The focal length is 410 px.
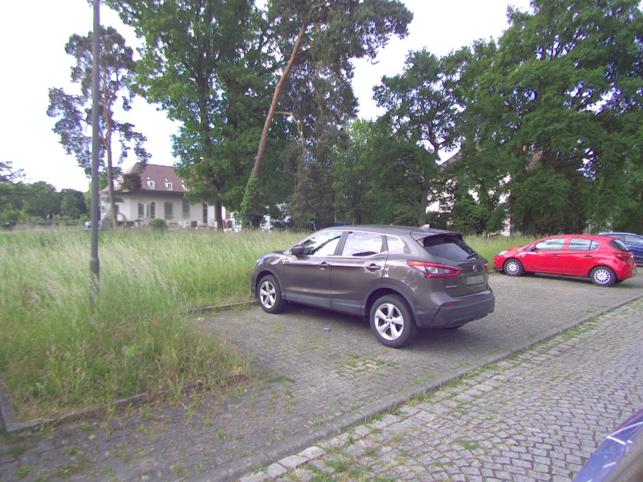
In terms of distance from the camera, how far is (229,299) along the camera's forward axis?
7640 millimetres

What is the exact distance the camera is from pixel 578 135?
119ft

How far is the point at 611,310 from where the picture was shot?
8.65 metres

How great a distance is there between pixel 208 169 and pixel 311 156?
9537 mm

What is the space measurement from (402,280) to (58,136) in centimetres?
4561

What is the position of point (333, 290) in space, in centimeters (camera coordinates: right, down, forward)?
(18, 72, 630)

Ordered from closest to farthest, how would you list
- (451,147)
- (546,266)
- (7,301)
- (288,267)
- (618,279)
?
(7,301), (288,267), (618,279), (546,266), (451,147)

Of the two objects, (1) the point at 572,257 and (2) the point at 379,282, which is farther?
(1) the point at 572,257

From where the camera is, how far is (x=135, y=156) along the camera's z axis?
4237 centimetres

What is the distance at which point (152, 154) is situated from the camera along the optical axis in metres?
43.1

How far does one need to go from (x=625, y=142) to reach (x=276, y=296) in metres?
39.9

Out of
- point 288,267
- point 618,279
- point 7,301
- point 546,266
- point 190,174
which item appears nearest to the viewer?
point 7,301

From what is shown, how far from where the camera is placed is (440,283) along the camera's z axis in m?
5.26

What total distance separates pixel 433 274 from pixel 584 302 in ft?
19.9

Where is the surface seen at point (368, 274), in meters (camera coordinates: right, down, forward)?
(0.65, 0.45, 5.81)

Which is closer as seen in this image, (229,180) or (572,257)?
(572,257)

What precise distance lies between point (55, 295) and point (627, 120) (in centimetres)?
4544

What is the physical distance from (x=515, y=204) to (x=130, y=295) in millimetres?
43609

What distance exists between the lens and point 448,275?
5.27 meters

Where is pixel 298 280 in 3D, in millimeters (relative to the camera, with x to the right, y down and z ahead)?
(-382, 624, 6815)

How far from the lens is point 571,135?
36.5 metres

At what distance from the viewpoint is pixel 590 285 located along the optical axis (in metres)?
12.5

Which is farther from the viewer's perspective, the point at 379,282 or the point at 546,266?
the point at 546,266
